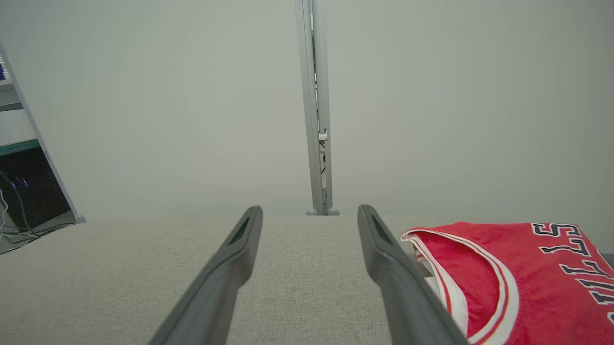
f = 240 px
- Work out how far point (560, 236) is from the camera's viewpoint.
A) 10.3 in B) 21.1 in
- A
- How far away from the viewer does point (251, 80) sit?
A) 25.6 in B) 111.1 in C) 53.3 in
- A
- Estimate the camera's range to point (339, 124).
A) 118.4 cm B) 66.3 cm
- B
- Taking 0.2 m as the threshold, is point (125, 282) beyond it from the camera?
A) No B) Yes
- B
